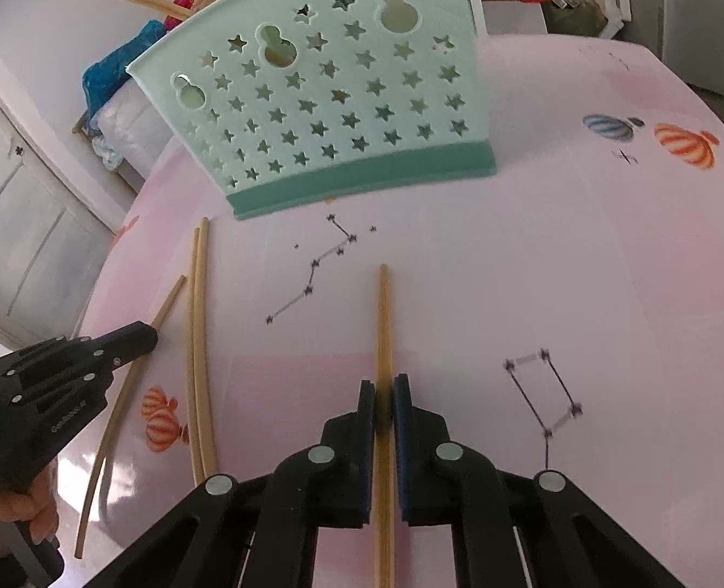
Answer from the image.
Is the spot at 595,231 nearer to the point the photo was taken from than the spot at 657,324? No
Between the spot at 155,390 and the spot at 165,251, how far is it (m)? 0.133 meters
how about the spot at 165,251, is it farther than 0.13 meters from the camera Yes
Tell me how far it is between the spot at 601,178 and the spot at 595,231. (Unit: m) 0.048 meters
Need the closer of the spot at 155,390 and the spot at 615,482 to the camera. The spot at 615,482
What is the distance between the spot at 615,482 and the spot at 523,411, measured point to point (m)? 0.048 meters
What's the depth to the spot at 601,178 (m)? 0.152 meters
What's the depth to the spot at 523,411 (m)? 0.107 meters
